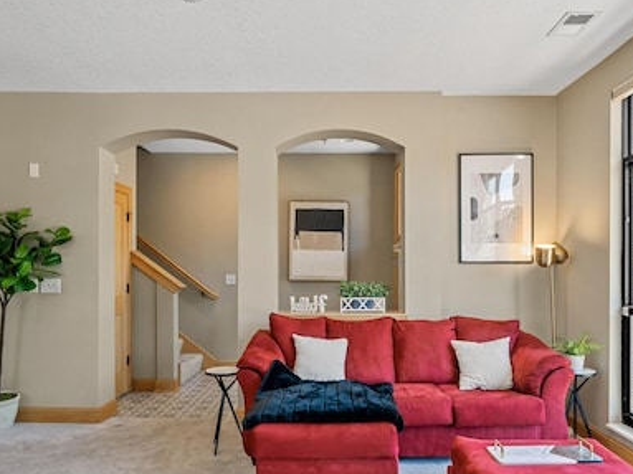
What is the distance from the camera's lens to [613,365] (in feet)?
12.1

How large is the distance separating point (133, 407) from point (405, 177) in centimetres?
323

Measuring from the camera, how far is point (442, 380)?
3883 millimetres

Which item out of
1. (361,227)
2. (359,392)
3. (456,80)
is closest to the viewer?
(359,392)

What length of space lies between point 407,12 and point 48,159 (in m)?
3.13

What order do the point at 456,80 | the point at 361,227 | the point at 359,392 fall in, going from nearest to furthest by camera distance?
the point at 359,392 < the point at 456,80 < the point at 361,227

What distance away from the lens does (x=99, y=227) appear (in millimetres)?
4553

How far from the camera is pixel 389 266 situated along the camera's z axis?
687 centimetres

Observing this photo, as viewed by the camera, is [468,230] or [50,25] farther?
[468,230]

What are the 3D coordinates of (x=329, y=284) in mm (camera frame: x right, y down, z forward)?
(167, 615, 6802)

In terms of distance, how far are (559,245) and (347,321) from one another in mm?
1850

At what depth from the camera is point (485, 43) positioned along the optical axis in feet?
12.0

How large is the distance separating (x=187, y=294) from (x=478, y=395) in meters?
4.49

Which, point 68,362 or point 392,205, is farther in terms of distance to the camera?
point 392,205

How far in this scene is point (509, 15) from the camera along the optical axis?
327 centimetres

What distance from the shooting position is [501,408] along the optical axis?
3.34 metres

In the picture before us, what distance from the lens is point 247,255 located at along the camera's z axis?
4525 millimetres

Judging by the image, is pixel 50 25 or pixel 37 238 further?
pixel 37 238

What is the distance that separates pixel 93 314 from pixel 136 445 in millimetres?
1208

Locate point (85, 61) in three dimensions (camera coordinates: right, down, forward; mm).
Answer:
(-1645, -1236, 3941)

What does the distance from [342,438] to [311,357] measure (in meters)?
1.12

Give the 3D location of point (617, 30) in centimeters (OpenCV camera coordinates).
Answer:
(188, -128, 350)

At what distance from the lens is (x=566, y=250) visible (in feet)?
14.4
